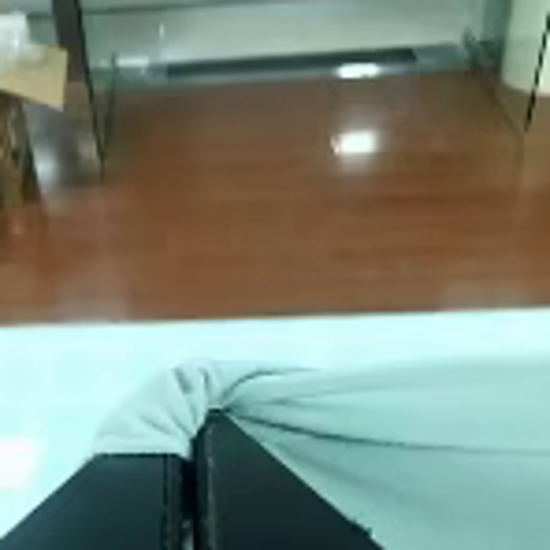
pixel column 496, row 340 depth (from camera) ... 102 cm
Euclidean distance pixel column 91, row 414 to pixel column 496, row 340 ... 45 cm
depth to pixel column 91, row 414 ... 95 cm
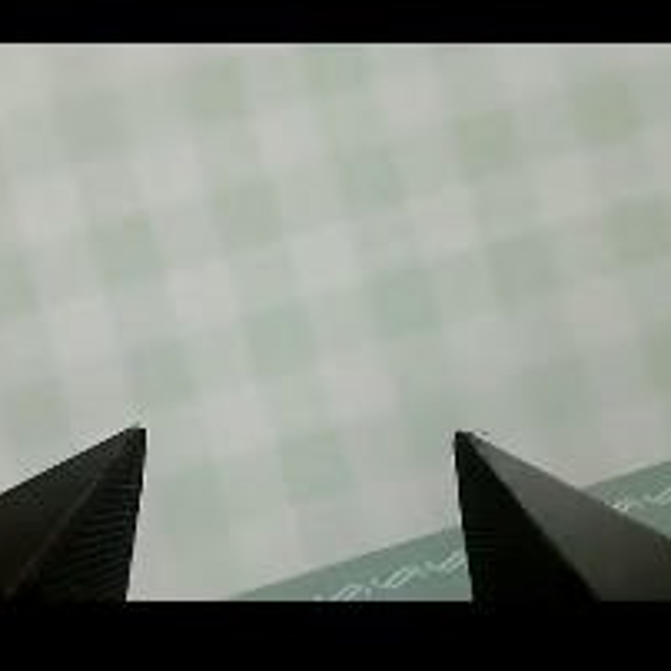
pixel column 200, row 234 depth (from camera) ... 46 cm
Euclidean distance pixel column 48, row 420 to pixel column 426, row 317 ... 23 cm
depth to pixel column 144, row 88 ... 46 cm
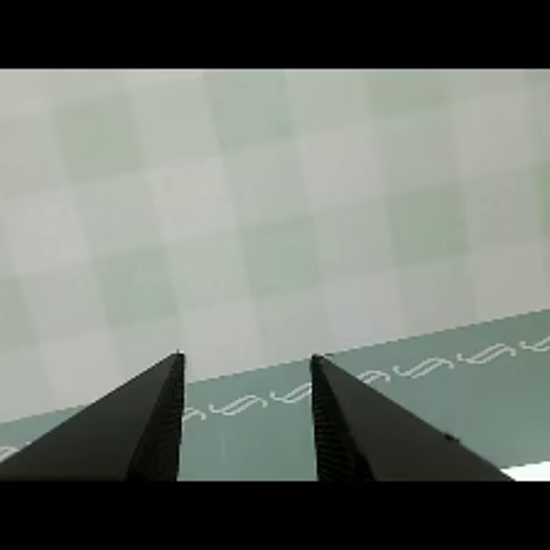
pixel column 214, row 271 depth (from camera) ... 31 cm
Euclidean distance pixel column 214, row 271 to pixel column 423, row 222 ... 11 cm
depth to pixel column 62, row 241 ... 30 cm
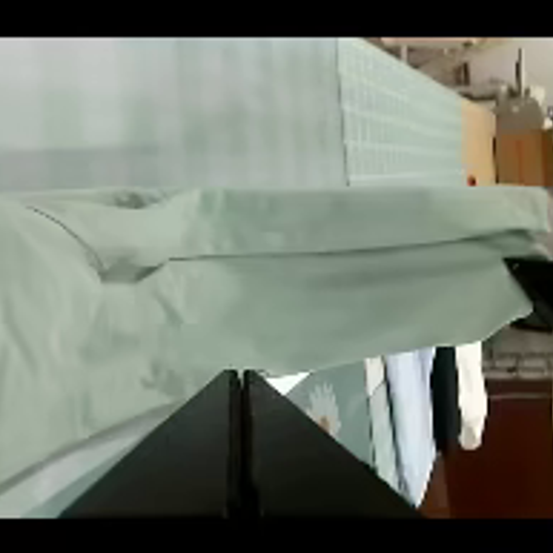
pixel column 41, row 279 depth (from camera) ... 37 cm
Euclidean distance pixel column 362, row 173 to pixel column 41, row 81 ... 63 cm
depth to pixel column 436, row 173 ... 146 cm
